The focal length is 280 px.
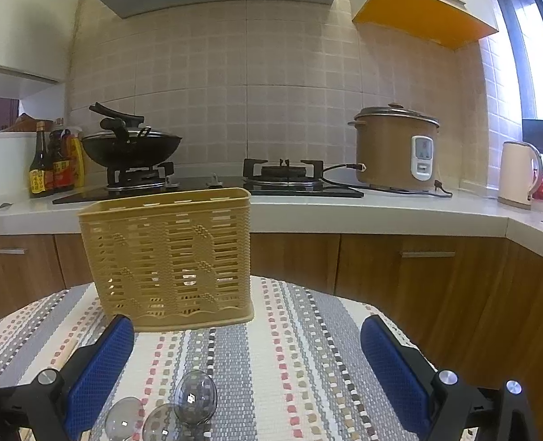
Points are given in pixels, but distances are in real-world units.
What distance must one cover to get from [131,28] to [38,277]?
1043 millimetres

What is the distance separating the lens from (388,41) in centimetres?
93.3

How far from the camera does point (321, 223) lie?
469 mm

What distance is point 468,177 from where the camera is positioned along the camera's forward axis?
1.020 m

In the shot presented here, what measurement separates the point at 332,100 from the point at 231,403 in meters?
1.051

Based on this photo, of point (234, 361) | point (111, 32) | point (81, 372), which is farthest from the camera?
point (111, 32)

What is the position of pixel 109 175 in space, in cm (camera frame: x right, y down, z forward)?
(-49.7, -15.0, 74.6)

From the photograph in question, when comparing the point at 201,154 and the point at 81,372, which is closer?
the point at 81,372

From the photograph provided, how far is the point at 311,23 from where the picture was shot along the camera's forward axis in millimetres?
910

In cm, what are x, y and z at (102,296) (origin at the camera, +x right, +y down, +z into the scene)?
(-19.3, 8.4, 26.5)

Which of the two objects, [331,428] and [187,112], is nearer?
[331,428]

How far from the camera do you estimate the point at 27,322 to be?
25.6 centimetres

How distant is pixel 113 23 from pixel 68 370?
53.95 inches

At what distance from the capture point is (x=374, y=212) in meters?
0.468

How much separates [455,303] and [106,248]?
72.0cm

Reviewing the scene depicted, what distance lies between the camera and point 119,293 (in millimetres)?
267

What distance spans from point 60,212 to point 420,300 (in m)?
0.799

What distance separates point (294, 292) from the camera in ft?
1.209

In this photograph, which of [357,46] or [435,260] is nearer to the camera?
[435,260]

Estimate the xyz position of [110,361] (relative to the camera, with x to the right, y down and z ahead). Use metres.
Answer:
(-0.054, 0.047, 0.073)

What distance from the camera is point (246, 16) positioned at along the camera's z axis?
0.891 metres

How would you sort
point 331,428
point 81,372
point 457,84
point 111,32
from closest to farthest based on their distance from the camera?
1. point 81,372
2. point 331,428
3. point 111,32
4. point 457,84

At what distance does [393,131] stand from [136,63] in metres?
0.991
